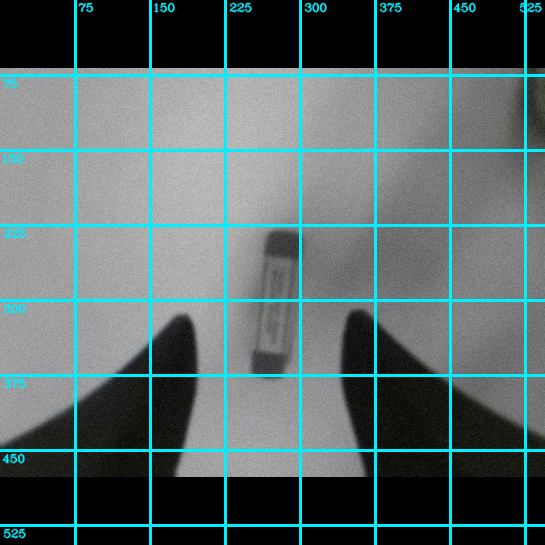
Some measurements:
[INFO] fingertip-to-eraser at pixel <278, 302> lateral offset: 0.5 cm right.
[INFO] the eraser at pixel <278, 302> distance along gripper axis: 5.7 cm.
